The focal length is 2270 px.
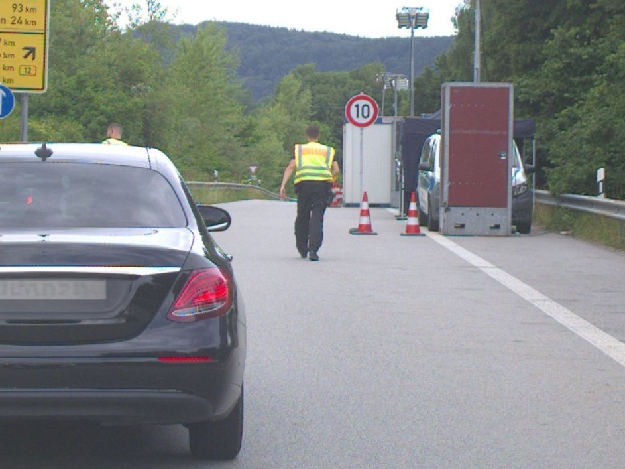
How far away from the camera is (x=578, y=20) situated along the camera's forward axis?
59.0 meters

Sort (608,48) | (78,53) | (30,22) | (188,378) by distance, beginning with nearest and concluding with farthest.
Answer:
(188,378), (30,22), (608,48), (78,53)

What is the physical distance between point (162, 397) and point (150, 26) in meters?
53.8

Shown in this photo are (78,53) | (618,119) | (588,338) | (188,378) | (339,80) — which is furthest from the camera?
(78,53)

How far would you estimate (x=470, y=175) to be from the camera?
132 feet

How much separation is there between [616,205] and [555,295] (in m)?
17.0

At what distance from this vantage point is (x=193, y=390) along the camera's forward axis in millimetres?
9428

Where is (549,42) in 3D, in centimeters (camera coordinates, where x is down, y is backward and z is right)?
(-497, -5928, 615)

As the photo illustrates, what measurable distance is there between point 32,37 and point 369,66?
12177mm

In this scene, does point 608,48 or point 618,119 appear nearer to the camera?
point 618,119

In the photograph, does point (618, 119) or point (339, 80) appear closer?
point (339, 80)

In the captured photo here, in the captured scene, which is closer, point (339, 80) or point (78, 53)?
point (339, 80)

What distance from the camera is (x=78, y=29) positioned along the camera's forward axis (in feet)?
199

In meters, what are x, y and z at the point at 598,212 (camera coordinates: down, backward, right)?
(-0.41, -42.98, 5.39)

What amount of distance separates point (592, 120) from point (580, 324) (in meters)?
36.2

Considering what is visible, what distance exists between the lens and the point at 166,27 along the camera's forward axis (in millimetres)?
69781

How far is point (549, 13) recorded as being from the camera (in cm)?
5961

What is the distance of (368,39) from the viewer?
40523mm

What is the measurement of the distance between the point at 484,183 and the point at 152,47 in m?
23.1

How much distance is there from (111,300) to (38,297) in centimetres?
32

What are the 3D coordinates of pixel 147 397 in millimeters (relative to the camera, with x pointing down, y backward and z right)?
(671, -9417, -685)

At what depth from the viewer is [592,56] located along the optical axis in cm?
5643

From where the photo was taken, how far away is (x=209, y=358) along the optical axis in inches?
370
